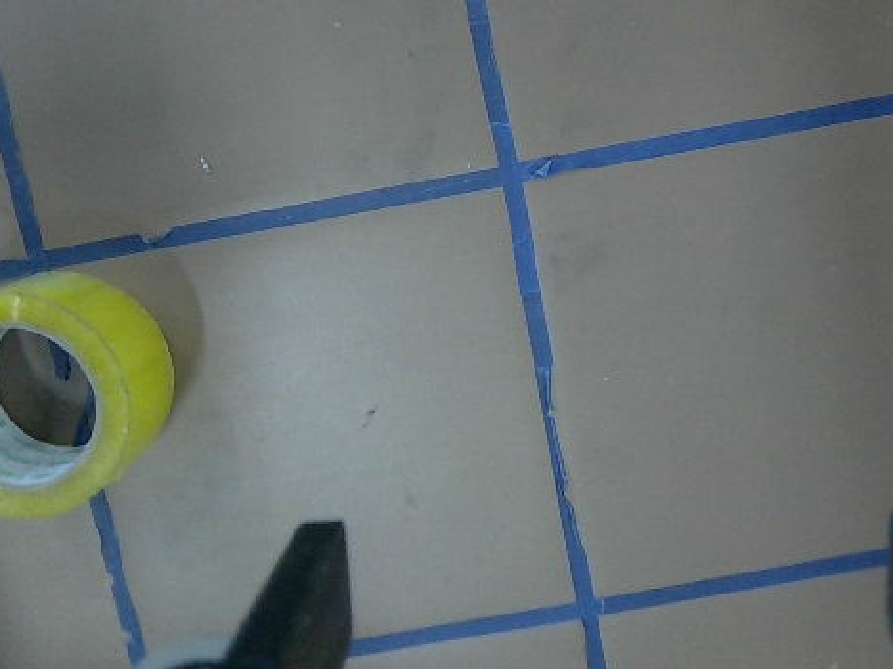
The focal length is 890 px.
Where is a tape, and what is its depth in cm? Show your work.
Position in the image: (4, 473)
Edges: (52, 274), (52, 515)
Apparent size = 515 - 274 = 241 px
Physical size ≈ 11.4 cm
Distance = focal length × physical size / apparent size = 890 × 11.4 / 241 = 42.1 cm
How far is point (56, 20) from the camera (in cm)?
43.4
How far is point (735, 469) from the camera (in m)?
0.470
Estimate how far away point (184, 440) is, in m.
0.464
